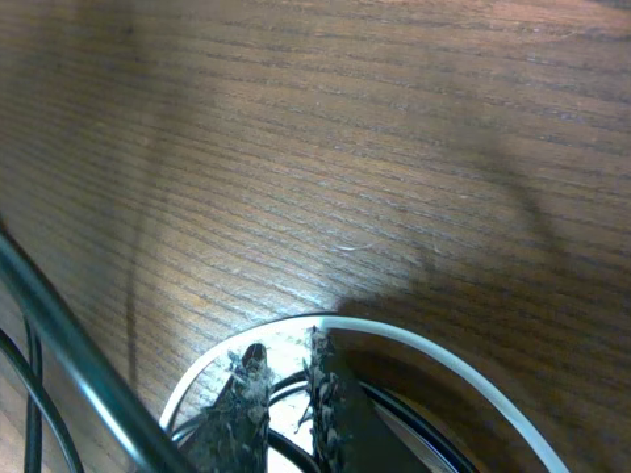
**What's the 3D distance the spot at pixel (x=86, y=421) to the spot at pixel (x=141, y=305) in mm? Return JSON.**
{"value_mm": 46}

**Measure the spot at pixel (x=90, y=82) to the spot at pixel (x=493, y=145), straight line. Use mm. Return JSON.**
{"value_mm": 144}

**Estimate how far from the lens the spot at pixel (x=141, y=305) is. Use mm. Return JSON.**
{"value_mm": 136}

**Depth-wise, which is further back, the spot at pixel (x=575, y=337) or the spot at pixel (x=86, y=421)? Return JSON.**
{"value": "spot at pixel (x=86, y=421)"}

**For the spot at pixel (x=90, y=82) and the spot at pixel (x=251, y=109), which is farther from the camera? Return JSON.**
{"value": "spot at pixel (x=90, y=82)"}

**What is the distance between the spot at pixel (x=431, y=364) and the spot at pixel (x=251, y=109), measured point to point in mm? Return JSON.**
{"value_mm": 87}

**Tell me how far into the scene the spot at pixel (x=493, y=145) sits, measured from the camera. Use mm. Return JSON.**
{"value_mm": 104}

